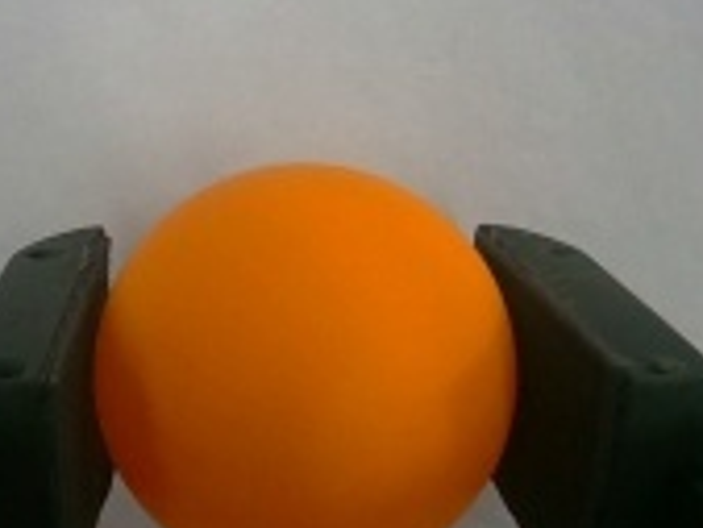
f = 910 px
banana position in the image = No banana visible
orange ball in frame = True
